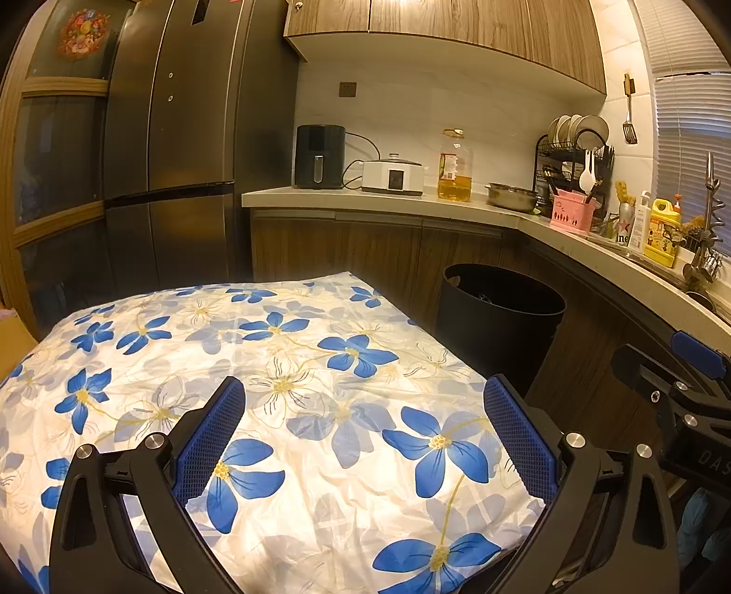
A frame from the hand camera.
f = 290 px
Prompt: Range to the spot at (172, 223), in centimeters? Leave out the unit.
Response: 84.3

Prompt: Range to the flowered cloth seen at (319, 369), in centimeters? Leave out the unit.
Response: 32.4

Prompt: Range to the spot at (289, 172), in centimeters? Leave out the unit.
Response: 134.4

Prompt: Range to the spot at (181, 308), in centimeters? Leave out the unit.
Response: 42.7

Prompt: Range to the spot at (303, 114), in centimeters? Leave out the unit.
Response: 126.8

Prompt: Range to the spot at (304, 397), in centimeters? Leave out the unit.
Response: 28.5

